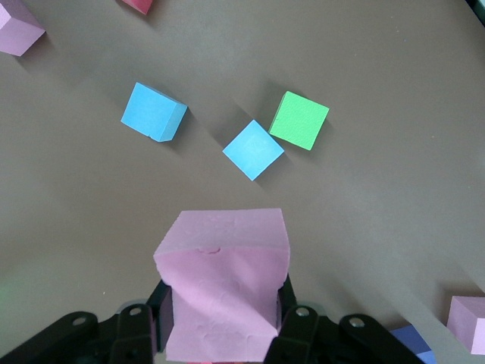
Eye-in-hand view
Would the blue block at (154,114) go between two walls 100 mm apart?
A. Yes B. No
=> A. Yes
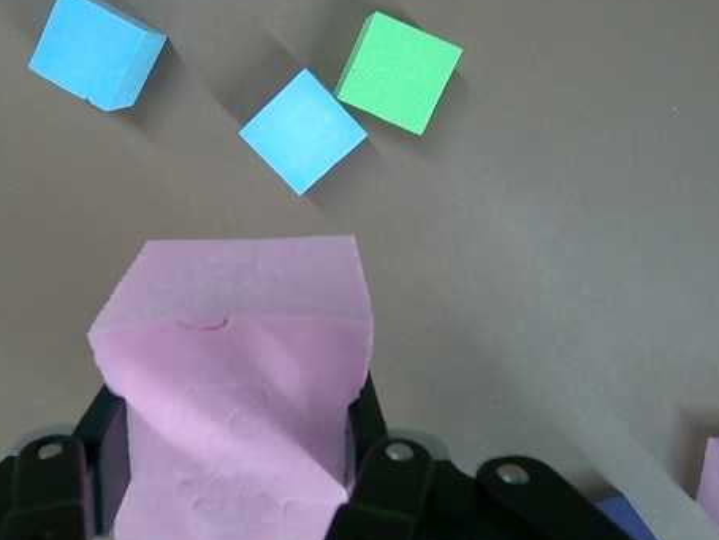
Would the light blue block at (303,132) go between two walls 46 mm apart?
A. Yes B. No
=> B. No
